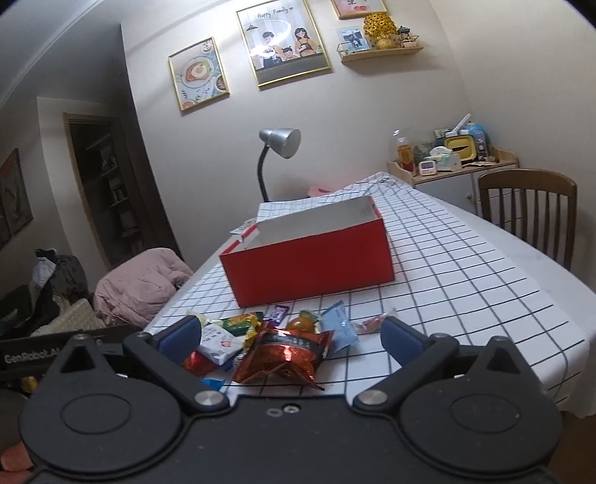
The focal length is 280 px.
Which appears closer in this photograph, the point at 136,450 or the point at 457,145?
the point at 136,450

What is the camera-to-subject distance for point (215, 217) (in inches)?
58.94

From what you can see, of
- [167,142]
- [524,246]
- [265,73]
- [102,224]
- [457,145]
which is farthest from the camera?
[102,224]

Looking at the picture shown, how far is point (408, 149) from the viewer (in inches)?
43.49

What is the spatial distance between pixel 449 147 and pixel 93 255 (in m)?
2.61

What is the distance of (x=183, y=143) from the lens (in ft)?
4.50

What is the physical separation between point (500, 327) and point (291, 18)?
159.7 centimetres

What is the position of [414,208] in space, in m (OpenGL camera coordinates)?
(0.363, 0.133, -0.772)

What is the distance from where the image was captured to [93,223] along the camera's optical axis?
6.417ft

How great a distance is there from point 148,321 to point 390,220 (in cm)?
103.3

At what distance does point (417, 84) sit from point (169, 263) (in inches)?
63.04

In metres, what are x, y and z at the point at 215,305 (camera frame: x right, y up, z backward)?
(-0.158, -0.106, -0.540)

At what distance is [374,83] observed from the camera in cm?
119.4

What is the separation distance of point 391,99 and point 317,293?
4.053ft

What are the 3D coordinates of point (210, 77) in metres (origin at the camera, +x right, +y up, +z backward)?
(-0.441, 0.940, -1.226)

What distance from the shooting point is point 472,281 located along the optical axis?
0.35 m

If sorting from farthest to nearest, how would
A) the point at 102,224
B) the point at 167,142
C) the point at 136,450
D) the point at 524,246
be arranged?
the point at 102,224
the point at 167,142
the point at 524,246
the point at 136,450

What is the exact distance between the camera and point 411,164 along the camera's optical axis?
3.667ft

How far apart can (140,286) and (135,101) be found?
3.633 ft

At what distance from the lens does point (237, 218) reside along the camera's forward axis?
148.7 centimetres

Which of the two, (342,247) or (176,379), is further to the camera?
(342,247)

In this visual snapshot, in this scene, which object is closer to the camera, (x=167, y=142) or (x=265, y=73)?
(x=265, y=73)

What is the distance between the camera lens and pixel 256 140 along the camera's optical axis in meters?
1.35
